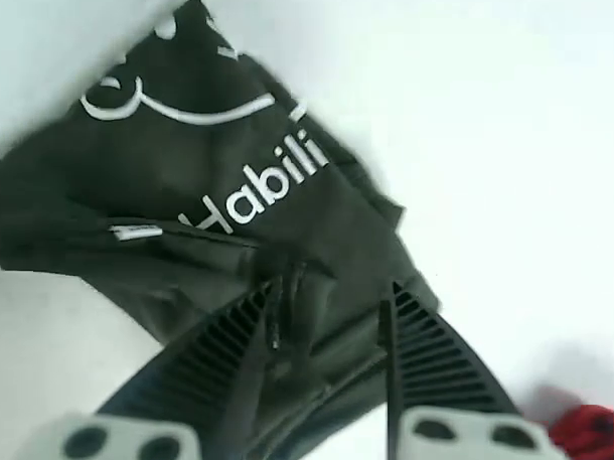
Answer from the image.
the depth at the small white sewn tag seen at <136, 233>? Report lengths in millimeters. Around 187 mm.
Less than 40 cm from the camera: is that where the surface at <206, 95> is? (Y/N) Y.
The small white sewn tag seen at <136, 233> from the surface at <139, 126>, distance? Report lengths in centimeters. Around 4.4 cm.
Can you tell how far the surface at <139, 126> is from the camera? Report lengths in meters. Around 0.188 m.
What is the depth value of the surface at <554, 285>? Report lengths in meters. Around 0.233 m.
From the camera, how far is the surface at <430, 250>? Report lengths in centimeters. Around 22.3 cm.
